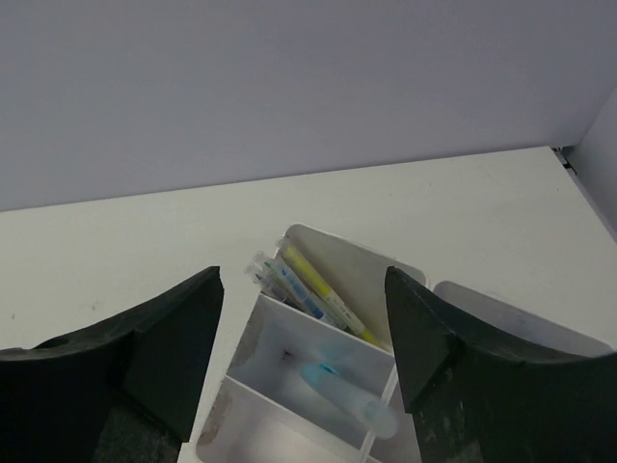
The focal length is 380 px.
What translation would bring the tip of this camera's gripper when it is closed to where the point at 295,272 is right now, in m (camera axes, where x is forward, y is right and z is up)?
(0.098, -0.008, -0.009)

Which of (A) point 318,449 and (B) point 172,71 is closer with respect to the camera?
(A) point 318,449

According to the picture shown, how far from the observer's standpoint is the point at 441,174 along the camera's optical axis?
44.3 centimetres

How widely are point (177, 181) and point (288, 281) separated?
0.269 meters

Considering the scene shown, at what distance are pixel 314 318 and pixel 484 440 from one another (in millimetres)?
166

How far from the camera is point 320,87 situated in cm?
36.4

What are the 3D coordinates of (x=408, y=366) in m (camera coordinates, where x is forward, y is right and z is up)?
(0.111, 0.027, -0.041)

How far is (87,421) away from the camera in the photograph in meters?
0.064

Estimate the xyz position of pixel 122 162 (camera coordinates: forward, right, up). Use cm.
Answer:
(41.2, -21.3, 7.3)

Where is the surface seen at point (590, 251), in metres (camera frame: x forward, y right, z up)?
(0.371, 0.272, -0.022)

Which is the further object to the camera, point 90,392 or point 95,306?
point 95,306

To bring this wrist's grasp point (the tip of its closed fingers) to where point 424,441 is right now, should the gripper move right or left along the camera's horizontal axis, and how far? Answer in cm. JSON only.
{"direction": "right", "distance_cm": 3.3}

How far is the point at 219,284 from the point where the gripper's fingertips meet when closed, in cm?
3.2

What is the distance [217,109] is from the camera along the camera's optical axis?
1.217 ft

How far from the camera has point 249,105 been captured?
372 mm

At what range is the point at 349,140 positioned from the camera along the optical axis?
42.2 cm

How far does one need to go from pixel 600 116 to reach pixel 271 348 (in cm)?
44.5

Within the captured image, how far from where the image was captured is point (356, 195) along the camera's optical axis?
433 mm

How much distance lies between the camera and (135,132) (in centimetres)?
38.2

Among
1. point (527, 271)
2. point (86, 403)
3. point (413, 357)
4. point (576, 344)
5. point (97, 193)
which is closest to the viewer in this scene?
point (86, 403)

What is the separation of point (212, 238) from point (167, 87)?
0.513 feet

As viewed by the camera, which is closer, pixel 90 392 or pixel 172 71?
pixel 90 392

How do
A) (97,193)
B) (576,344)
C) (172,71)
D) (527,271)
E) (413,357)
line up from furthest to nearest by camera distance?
(97,193) → (527,271) → (172,71) → (576,344) → (413,357)

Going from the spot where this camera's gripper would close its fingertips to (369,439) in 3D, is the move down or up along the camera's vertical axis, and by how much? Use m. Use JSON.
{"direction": "down", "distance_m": 0.095}

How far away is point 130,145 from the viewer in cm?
39.4

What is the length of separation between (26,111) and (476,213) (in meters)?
0.457

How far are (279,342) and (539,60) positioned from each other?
360 mm
